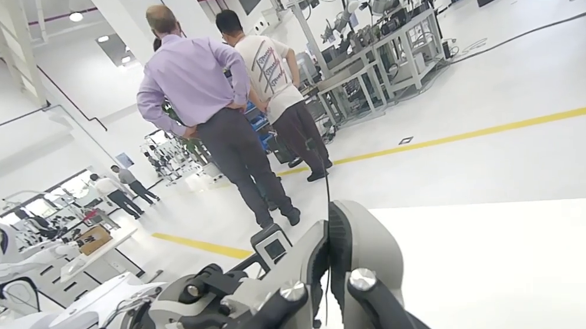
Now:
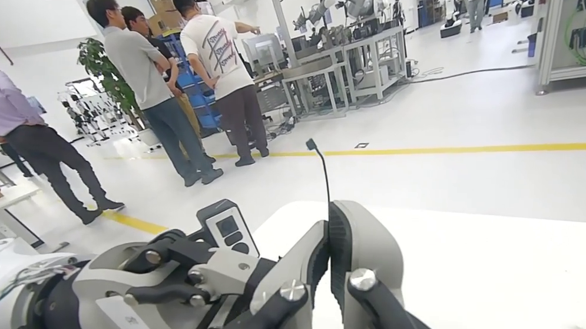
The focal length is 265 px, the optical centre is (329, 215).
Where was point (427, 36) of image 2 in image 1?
[463, 10]
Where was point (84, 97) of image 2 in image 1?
[159, 145]
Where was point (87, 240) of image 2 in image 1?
[175, 266]
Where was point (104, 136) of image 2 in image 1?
[178, 175]
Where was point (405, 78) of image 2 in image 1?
[444, 60]
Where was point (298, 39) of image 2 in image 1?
[327, 50]
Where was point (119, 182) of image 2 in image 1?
[194, 213]
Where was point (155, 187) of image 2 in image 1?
[221, 212]
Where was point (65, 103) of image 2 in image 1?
[146, 153]
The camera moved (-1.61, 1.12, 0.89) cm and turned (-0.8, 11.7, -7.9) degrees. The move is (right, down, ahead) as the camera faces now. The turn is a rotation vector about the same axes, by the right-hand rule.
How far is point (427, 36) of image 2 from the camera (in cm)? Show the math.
Match in image 1: (463, 10)
Lens distortion: small
With the camera's turn undone = (463, 10) rotated by (0.8, -11.7, 7.9) degrees = (426, 37)
Disparity in x = 426 - 427 = -1 px, too small to triangulate
Estimated depth: about 573.6 cm
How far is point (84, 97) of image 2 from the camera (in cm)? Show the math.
Match in image 1: (159, 145)
Lens distortion: small
With the camera's turn undone = (159, 145) rotated by (0.8, -11.7, 7.9) degrees = (83, 98)
Disparity in x = 83 - 84 = -1 px, too small to triangulate
Estimated depth: about 509.3 cm
